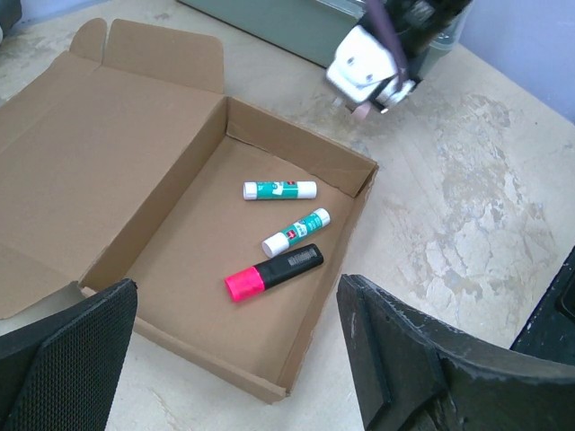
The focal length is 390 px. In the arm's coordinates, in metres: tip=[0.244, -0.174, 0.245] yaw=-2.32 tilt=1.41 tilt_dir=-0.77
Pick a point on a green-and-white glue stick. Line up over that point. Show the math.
Green-and-white glue stick: pixel (282, 189)
Going straight down, the gripper lands at: (220, 374)
Gap right in the image ~ 0.058 m
Gap up in the image ~ 0.201 m
Image right, in the arm's axes = (cos(yaw), sin(yaw)) = (cos(-2.32), sin(-2.32)) = (-0.681, -0.732)
Image up, in the arm's axes = (-sin(yaw), cos(yaw)) = (0.732, -0.681)
Move = gap right * image right + gap up * image up = 0.058 * (-0.681, -0.732) + 0.201 * (0.732, -0.681) = (0.108, -0.179) m
Goal = tip + move = (0.244, -0.174) + (0.108, -0.179) = (0.352, -0.353) m
Length of the move = sqrt(0.108**2 + (-0.179)**2) = 0.209 m
Lined up already (within 0.02 m)? 0.209 >= 0.02, so no
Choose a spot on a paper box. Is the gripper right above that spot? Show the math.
Paper box: pixel (82, 195)
Going straight down, the gripper lands at: (220, 374)
Gap right in the image ~ -0.140 m
Gap up in the image ~ 0.153 m
Image right, in the arm's axes = (cos(yaw), sin(yaw)) = (cos(-2.32), sin(-2.32)) = (-0.681, -0.732)
Image up, in the arm's axes = (-sin(yaw), cos(yaw)) = (0.732, -0.681)
Move = gap right * image right + gap up * image up = -0.140 * (-0.681, -0.732) + 0.153 * (0.732, -0.681) = (0.207, -0.002) m
Goal = tip + move = (0.244, -0.174) + (0.207, -0.002) = (0.451, -0.176) m
Length of the move = sqrt(0.207**2 + (-0.002)**2) = 0.207 m
Lined up (within 0.02 m)? 0.207 >= 0.02, so no
